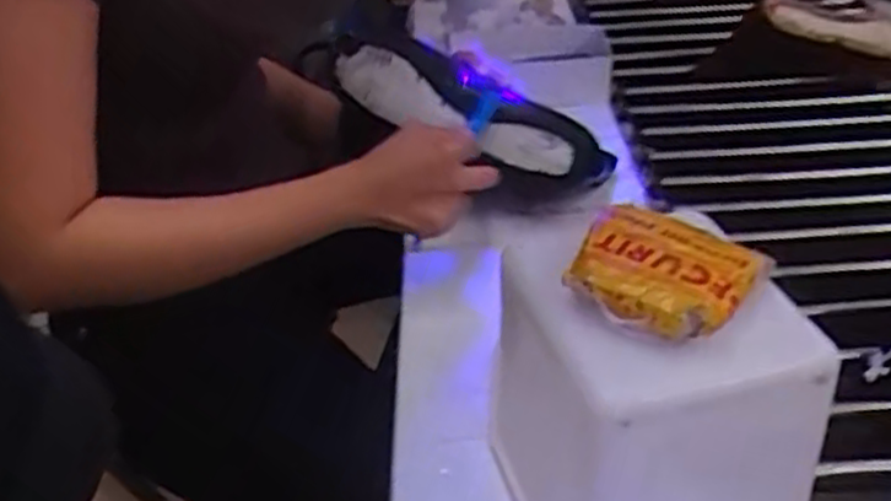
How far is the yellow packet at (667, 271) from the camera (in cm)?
45.5
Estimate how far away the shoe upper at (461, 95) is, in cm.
84.3
